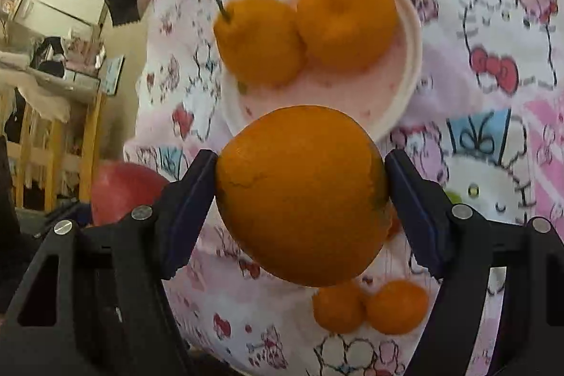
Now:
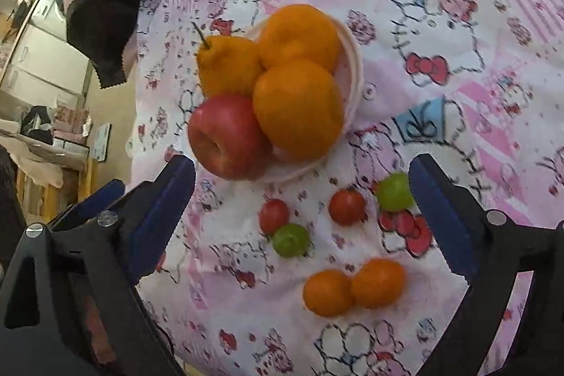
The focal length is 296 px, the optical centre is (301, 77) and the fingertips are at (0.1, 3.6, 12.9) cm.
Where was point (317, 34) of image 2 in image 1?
[368, 8]
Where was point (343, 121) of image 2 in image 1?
[389, 114]
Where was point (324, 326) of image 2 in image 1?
[327, 334]
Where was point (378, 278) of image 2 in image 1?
[399, 303]
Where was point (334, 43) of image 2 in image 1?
[389, 18]
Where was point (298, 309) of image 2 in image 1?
[303, 312]
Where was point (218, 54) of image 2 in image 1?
[242, 29]
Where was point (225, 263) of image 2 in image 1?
[229, 248]
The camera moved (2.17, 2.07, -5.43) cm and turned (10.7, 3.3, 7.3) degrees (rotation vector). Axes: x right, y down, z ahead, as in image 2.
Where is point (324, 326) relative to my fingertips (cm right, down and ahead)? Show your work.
In image 1: (327, 334)
Lens distortion: too large to triangulate
Estimated depth ≈ 18.9 cm
Right of the camera ≈ 2.0 cm
Down from the camera ≈ 21.6 cm
Offset = (right, down, depth) − fingertips = (2.0, 21.6, 18.9) − (0.1, 3.6, 12.9) = (1.9, 18.0, 6.0) cm
Between the fingers? no
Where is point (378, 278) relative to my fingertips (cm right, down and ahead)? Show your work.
In image 1: (399, 303)
Lens distortion: too large to triangulate
Estimated depth ≈ 16.8 cm
Right of the camera ≈ 5.5 cm
Down from the camera ≈ 14.1 cm
Offset = (right, down, depth) − fingertips = (5.5, 14.1, 16.8) − (0.1, 3.6, 12.9) = (5.4, 10.5, 3.9) cm
Between the fingers? no
